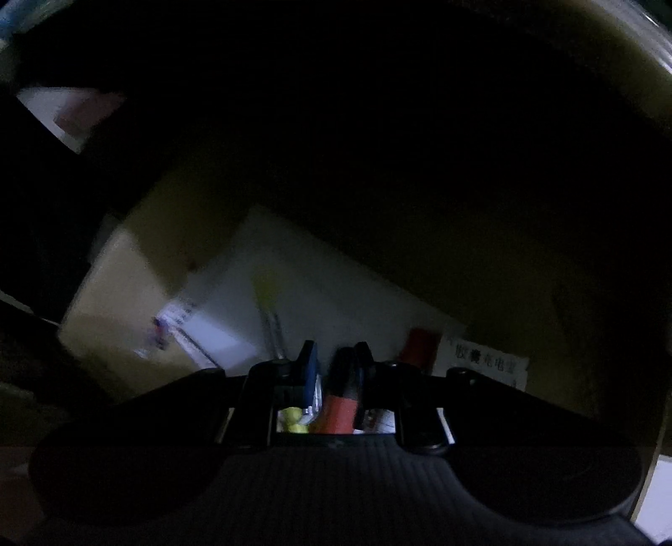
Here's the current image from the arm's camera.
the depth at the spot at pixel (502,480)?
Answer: 1.6 in.
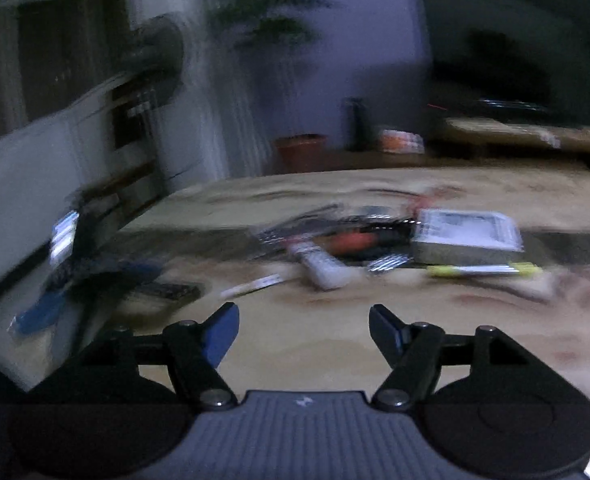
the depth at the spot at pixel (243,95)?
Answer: 50.8 in.
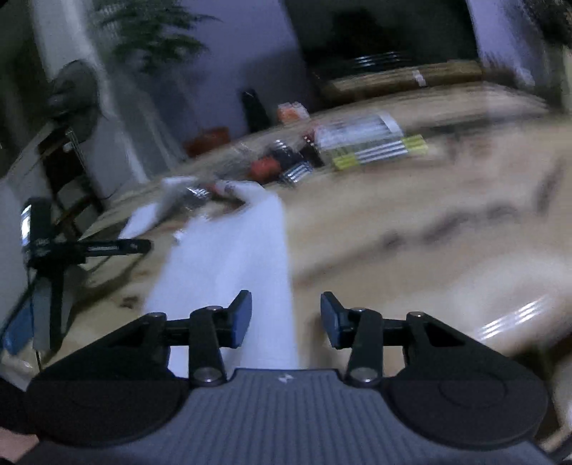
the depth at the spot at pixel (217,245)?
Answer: 10.7 in.
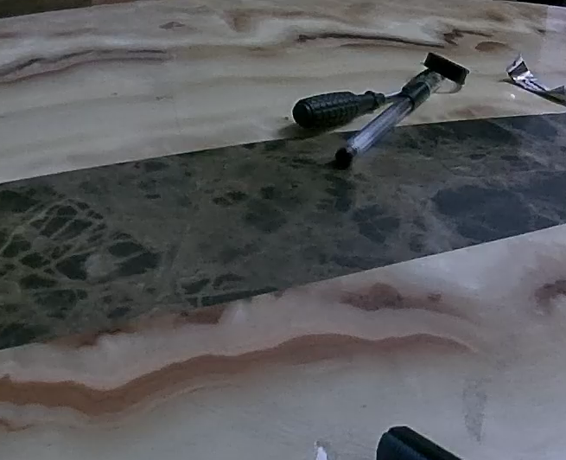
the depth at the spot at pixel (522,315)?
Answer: 8.5 in.
